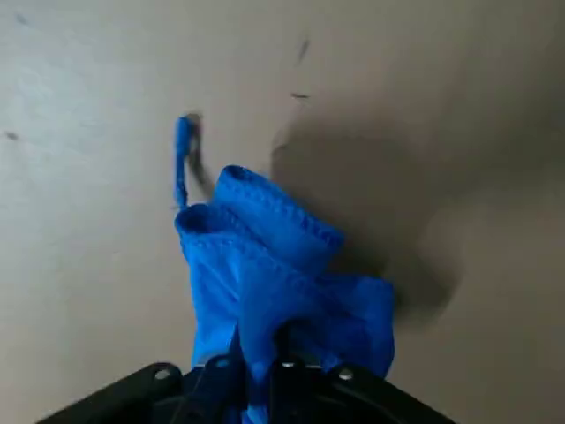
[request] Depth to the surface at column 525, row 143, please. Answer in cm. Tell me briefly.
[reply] The distance between the lens and the surface at column 525, row 143 is 16.0 cm.
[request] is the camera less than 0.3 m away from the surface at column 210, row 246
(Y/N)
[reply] Y
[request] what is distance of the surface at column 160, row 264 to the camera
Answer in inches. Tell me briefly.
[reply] The z-distance from the camera to the surface at column 160, row 264 is 8.2 in.
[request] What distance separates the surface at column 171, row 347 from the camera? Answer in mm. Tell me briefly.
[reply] The depth of the surface at column 171, row 347 is 250 mm.
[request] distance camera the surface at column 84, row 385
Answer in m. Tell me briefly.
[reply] The range from the camera to the surface at column 84, row 385 is 0.282 m.
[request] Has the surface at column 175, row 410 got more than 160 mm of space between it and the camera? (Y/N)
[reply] N
